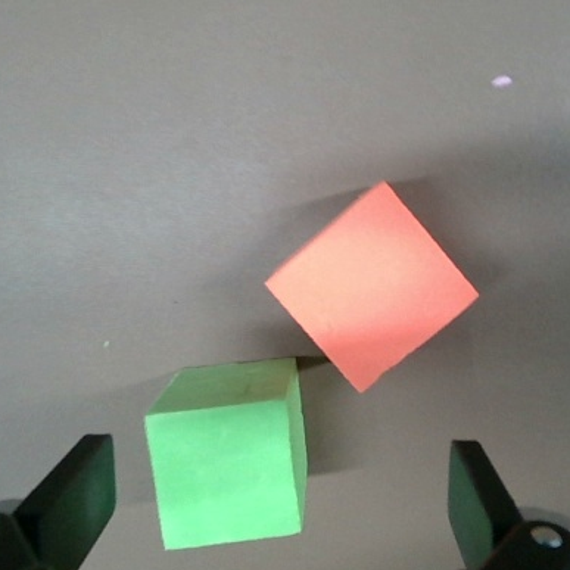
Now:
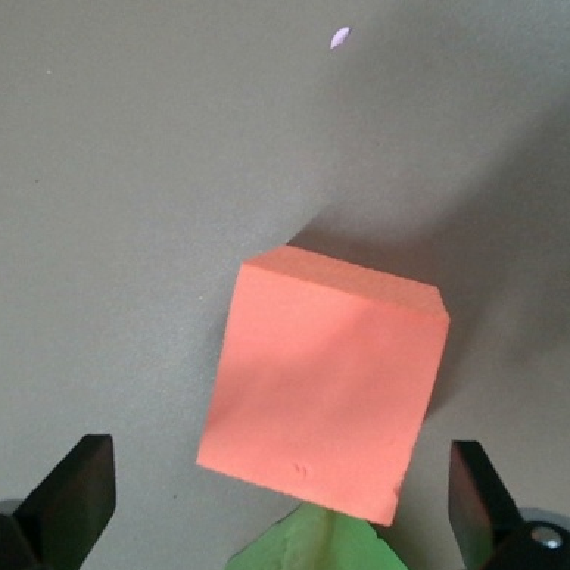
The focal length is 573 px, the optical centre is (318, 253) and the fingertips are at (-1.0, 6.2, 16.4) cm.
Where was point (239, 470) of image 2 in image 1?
[290, 305]
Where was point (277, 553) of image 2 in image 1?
[242, 377]
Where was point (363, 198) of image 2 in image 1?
[445, 191]
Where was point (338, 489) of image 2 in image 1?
[345, 352]
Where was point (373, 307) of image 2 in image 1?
[442, 262]
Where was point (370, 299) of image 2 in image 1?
[443, 256]
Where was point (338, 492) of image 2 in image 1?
[343, 353]
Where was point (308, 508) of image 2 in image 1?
[276, 363]
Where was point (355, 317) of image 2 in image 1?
[428, 261]
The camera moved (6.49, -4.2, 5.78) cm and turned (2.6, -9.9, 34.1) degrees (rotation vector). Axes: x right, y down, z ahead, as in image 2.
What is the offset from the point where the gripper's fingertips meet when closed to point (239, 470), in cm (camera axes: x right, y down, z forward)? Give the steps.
Match in image 1: (290, 305)
Lens distortion: small
With the camera's turn undone = (290, 305) rotated by (-2.6, 9.9, -34.1) degrees = (426, 309)
Parallax in x = 426 - 239 = 187 px
Pixels from centre = 426 - 318 = 108 px
Depth = (focal length * move right - pixels from centre * move ahead) / parallax = (573 * 6.49 - 108 * 5.78) / 187 = (3718.77 - 624.24) / 187 = 3094.53 / 187 = 16.5 cm
Right of the camera = (x - centre x) * depth / focal length = (239 - 318) * 16.5 / 573 = -2.3 cm
Down from the camera = (y - centre y) * depth / focal length = (470 - 253) * 16.5 / 573 = 6.2 cm
Offset = (right, down, depth) - fingertips = (-2.3, 6.2, 16.5) - (-1.0, 6.2, 16.4) = (-1.3, 0.0, 0.1) cm
Between the fingers? yes
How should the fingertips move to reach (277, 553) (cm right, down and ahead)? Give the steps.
Match in image 1: (242, 377)
Lens distortion: small
With the camera's turn undone = (242, 377) rotated by (-2.6, 9.9, -34.1) degrees = (427, 396)
Parallax in y = 396 - 553 = -157 px
Pixels from centre = 396 - 253 = 143 px
Depth = (focal length * move down - pixels from centre * move ahead) / parallax = (573 * (-4.2) - 143 * 5.78) / (-157) = (-2406.6 - 826.54) / (-157) = -3233.14 / (-157) = 20.6 cm
Right of the camera = (x - centre x) * depth / focal length = (277 - 318) * 20.6 / 573 = -1.5 cm
Down from the camera = (y - centre y) * depth / focal length = (553 - 253) * 20.6 / 573 = 10.8 cm
Offset = (right, down, depth) - fingertips = (-1.5, 10.8, 20.6) - (-1.0, 6.2, 16.4) = (-0.5, 4.6, 4.2) cm
Between the fingers? no
